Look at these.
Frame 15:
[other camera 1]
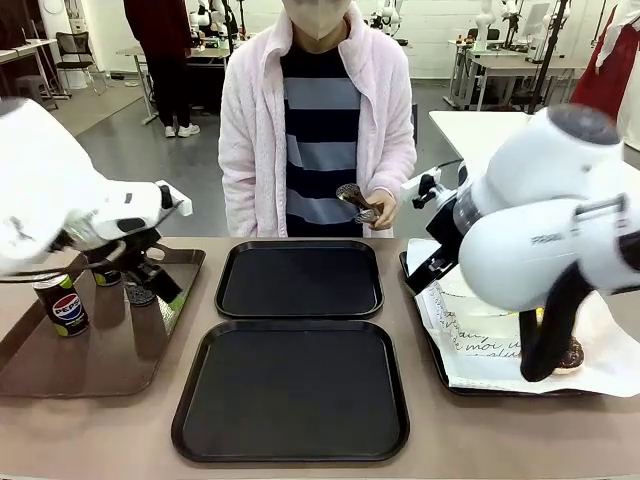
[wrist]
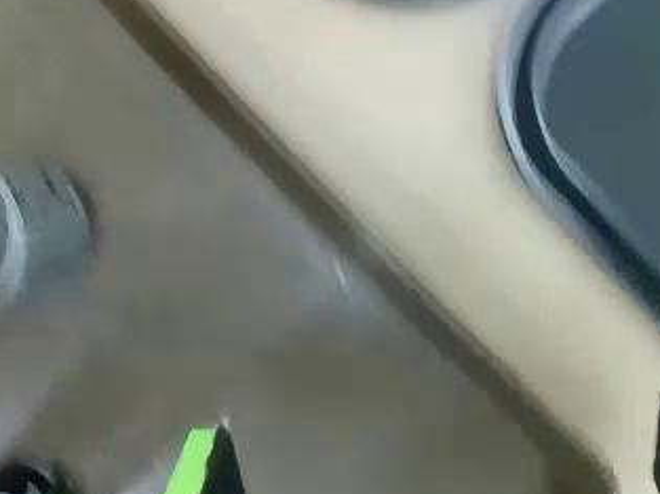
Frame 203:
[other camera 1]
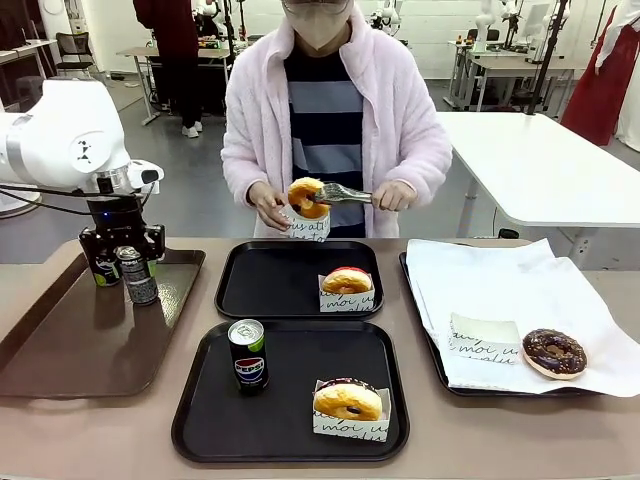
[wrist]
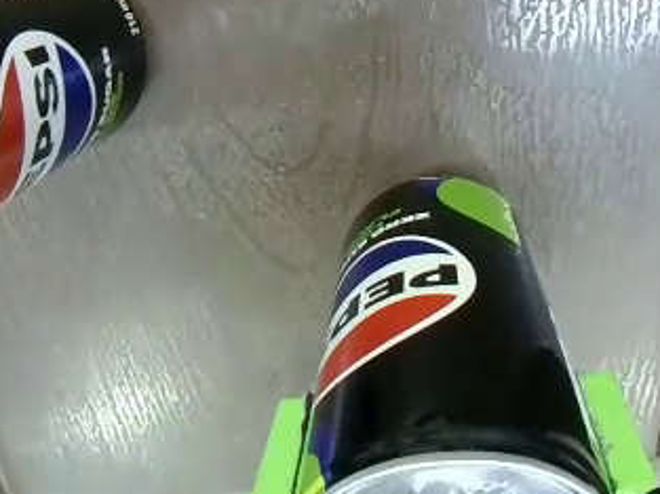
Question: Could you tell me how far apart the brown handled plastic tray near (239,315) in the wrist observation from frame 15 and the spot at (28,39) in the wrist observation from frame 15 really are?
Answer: about 14.2 cm

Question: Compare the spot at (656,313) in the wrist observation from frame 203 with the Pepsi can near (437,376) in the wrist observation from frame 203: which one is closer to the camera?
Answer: the Pepsi can near (437,376) in the wrist observation from frame 203

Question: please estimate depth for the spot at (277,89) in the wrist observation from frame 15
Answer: about 27.9 cm

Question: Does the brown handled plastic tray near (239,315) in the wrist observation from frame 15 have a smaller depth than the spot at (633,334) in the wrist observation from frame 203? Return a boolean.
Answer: false

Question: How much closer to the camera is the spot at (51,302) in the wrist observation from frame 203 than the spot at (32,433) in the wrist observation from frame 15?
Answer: 7.0 cm

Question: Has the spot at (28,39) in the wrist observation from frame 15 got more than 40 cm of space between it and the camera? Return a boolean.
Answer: false

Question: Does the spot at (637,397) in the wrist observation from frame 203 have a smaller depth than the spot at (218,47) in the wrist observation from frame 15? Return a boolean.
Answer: true

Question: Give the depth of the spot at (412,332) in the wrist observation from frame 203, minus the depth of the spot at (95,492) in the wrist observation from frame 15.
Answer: -18.2 cm

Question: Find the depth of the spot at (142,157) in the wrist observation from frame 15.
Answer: about 28.8 cm

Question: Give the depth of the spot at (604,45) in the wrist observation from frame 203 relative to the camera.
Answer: about 18.9 cm

